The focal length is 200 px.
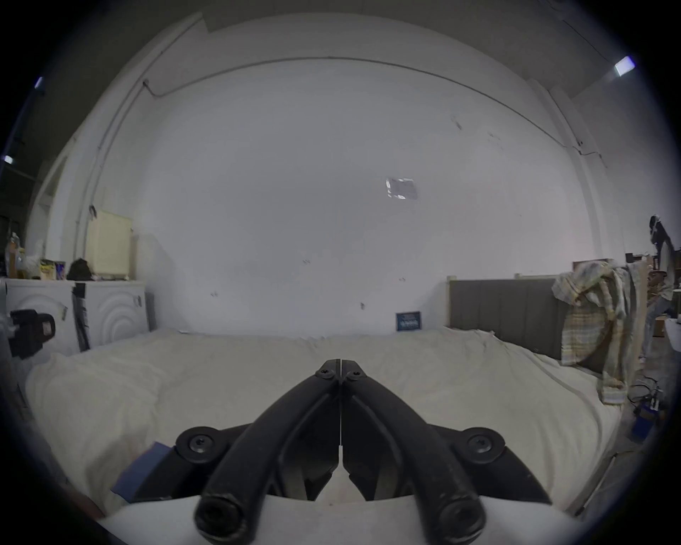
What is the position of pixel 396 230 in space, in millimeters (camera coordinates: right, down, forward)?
(366, -280, 1278)

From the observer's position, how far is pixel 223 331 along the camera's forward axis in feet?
3.83

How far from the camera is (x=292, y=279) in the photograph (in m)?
1.22

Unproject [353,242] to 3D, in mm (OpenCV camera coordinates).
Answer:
(82, -191, 1254)

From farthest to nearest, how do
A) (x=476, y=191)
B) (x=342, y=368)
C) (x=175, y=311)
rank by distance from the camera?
1. (x=476, y=191)
2. (x=175, y=311)
3. (x=342, y=368)

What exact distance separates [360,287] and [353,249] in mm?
236

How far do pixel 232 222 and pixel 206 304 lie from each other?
58.1 centimetres

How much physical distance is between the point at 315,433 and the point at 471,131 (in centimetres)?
237.3

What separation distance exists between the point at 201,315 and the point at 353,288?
3.478 feet

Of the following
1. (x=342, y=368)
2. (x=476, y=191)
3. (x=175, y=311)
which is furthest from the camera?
(x=476, y=191)

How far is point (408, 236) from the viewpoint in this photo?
4.209ft

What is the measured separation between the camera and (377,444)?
0.182 ft

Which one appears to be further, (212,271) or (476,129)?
(476,129)

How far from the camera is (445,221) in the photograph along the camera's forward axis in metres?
1.31

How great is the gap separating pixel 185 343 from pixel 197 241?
2.346 feet

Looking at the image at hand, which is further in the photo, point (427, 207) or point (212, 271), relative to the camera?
point (427, 207)

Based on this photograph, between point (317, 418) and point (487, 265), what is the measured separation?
1716mm

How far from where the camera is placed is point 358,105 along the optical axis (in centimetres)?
130.5

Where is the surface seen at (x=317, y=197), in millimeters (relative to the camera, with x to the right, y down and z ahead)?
(-146, -493, 1250)

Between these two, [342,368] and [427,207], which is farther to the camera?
[427,207]

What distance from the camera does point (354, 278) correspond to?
1.24m

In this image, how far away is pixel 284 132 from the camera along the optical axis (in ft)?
4.11

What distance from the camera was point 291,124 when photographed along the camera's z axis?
1.26 metres
